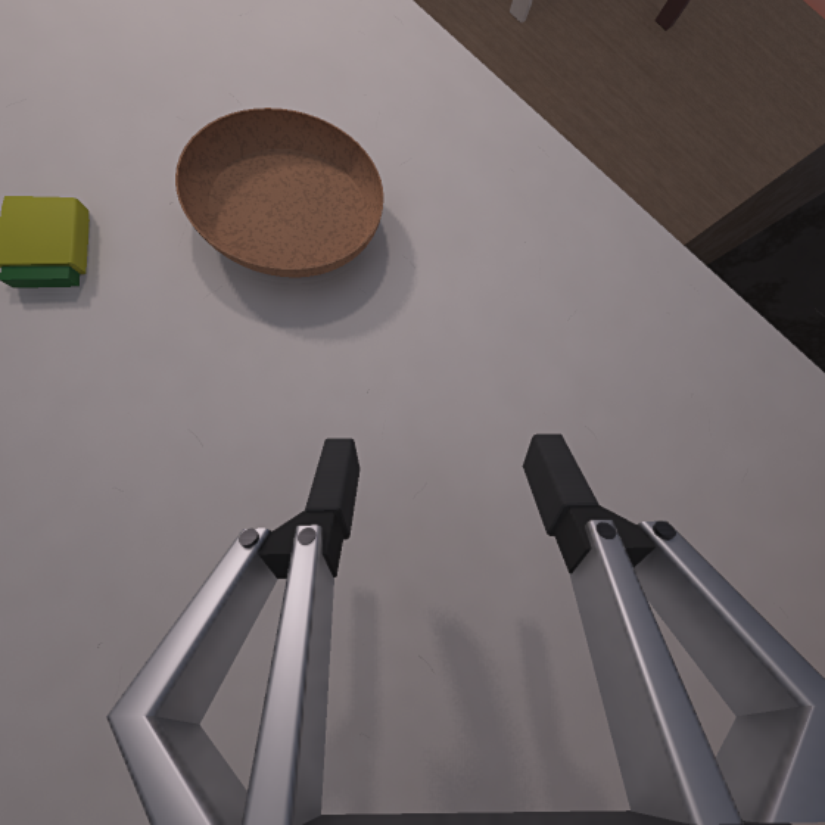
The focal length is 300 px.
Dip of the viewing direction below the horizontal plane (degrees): 74 deg
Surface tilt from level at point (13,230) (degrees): 0 deg
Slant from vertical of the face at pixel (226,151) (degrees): 39 deg
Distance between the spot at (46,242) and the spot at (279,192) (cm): 11.6 cm
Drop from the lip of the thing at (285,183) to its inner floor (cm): 1.6 cm
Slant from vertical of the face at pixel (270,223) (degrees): 90 deg
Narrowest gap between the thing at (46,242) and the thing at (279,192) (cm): 5.2 cm
